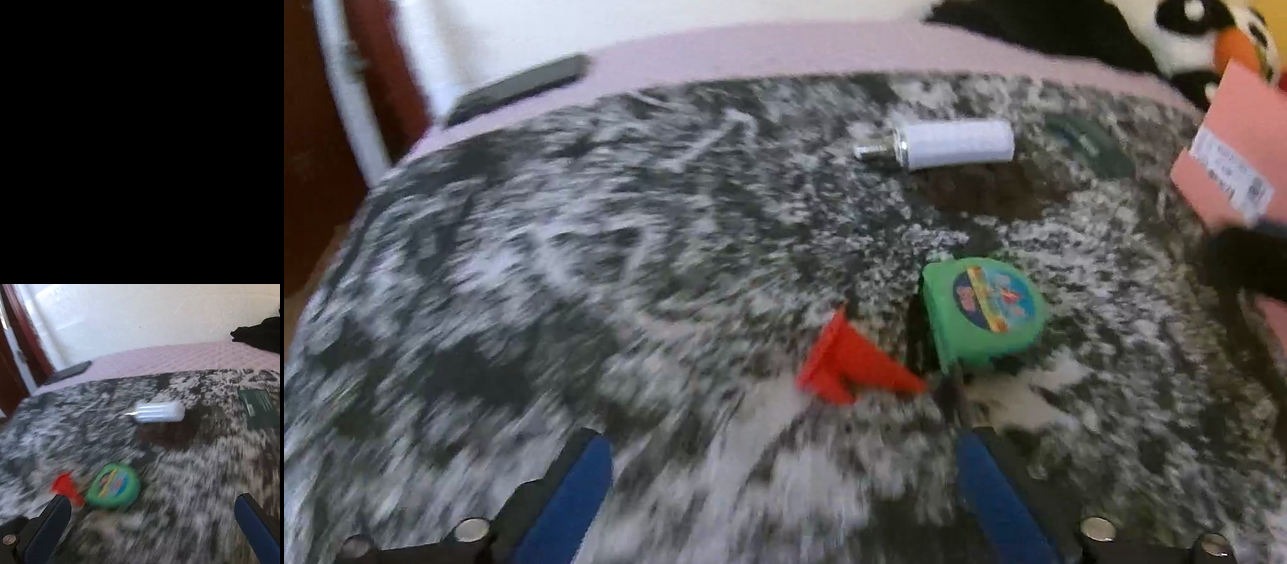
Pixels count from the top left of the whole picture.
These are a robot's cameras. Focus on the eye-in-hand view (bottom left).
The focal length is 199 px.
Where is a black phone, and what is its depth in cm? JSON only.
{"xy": [70, 370], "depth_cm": 58.5}
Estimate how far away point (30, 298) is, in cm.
57.1
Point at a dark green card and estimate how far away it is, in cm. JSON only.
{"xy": [259, 407], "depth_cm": 27.3}
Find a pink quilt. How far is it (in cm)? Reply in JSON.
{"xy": [190, 357], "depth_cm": 43.2}
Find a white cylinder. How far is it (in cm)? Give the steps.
Pixel: (157, 411)
Edge pixels: (155, 402), (155, 422)
Size in pixels = 422 - 402 = 20 px
True size ~ 3.0 cm
Distance = focal length * true size / size in pixels = 199 * 3.0 / 20 = 29.9 cm
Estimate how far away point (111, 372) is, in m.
0.47
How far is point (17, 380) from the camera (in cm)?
121.1
